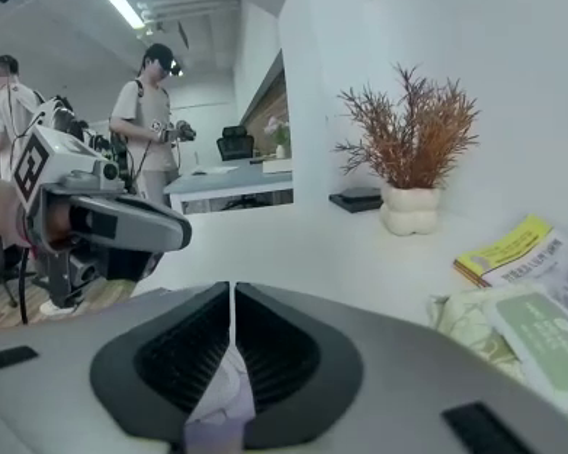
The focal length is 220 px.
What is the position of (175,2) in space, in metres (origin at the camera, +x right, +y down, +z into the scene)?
(-1.269, -2.893, 1.687)

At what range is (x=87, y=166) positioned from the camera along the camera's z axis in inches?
6.14

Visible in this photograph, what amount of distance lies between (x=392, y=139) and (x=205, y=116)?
16.088ft

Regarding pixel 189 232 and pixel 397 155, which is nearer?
pixel 189 232

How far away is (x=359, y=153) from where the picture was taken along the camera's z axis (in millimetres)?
428

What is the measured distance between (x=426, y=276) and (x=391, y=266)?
4.8 cm

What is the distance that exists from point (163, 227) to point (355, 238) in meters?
0.32

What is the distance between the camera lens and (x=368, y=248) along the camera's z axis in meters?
0.35

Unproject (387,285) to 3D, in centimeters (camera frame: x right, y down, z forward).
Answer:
(12.6, 7.2, 27.1)

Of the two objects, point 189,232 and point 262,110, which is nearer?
point 189,232

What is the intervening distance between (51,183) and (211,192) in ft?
2.91

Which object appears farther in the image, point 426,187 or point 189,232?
point 426,187

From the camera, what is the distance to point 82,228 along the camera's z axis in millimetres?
136

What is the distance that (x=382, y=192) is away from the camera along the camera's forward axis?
1.338 feet

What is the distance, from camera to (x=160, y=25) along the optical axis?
207.2cm

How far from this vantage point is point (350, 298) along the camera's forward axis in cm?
25.8

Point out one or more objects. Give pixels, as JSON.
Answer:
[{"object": "pack", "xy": [549, 360]}]

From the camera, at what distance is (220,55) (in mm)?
3688
